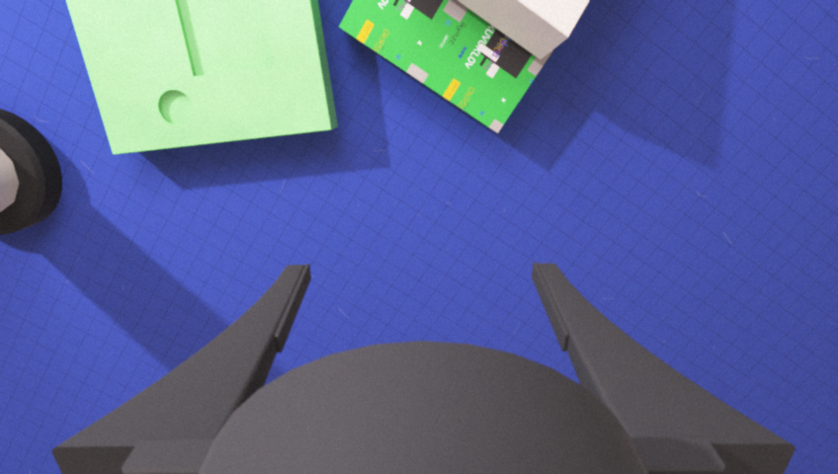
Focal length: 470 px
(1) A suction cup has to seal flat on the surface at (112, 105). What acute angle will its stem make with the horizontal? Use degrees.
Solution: 90
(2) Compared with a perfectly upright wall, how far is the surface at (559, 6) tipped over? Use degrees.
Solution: 71
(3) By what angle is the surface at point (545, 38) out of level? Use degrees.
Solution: 71
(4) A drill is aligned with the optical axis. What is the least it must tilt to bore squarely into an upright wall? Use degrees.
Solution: 72
